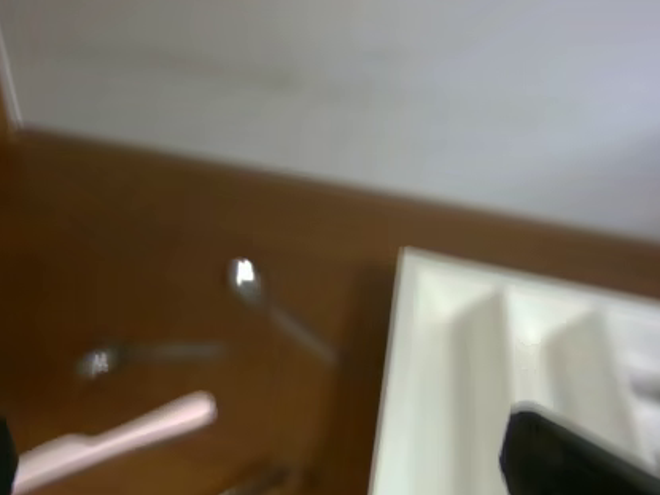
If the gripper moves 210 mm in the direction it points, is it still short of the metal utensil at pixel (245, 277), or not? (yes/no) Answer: yes
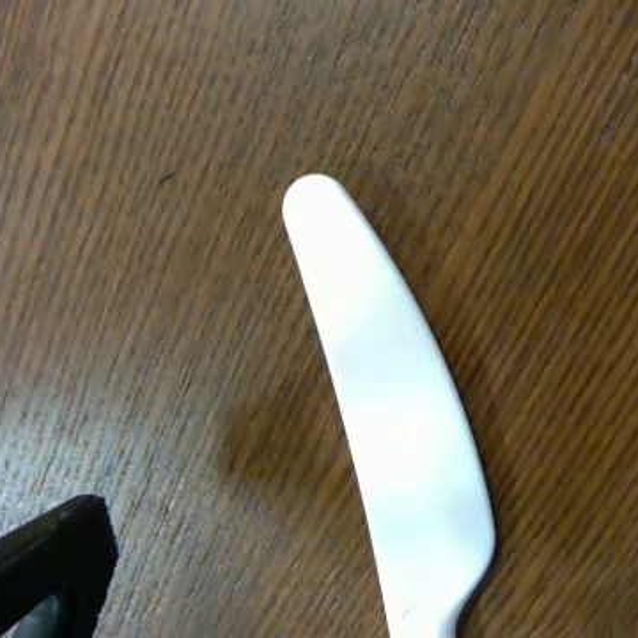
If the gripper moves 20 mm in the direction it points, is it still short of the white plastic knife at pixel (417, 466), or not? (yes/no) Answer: no
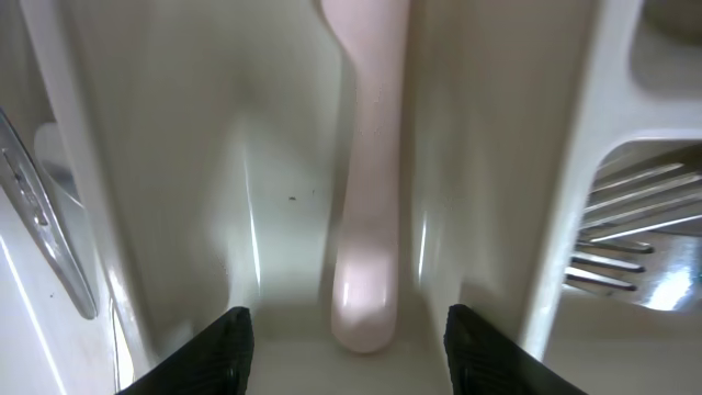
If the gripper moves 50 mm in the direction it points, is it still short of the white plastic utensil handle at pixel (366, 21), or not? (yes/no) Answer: no
